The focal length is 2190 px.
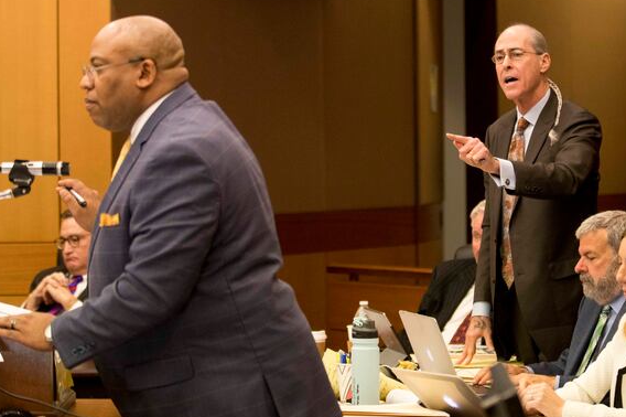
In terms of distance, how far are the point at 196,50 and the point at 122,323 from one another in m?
10.4

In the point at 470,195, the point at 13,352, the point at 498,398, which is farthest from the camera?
the point at 470,195

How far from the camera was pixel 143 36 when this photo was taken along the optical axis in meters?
4.20

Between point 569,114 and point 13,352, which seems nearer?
point 13,352

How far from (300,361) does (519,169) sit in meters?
2.65

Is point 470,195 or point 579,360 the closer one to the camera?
point 579,360

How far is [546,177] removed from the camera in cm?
684

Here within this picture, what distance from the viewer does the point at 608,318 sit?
6.67 meters

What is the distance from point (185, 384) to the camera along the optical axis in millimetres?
4072

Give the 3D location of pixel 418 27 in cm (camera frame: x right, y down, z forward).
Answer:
(84, -145, 1757)

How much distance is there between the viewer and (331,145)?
16171 mm

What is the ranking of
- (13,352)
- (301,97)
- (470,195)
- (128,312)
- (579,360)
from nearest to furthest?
(128,312)
(13,352)
(579,360)
(301,97)
(470,195)

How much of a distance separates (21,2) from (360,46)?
6.24 m

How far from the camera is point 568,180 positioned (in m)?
6.99

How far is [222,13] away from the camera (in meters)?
14.6

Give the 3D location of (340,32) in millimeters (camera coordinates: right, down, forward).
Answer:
(198, -1292, 16122)

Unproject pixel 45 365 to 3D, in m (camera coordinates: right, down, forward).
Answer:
(-0.63, 0.37, 5.14)

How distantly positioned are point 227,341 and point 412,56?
13.6 metres

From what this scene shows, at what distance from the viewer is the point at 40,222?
35.0ft

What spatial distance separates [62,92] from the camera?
34.8 feet

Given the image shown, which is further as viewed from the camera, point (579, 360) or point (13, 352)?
point (579, 360)

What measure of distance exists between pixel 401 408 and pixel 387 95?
1199cm

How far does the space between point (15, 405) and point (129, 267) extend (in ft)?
4.26
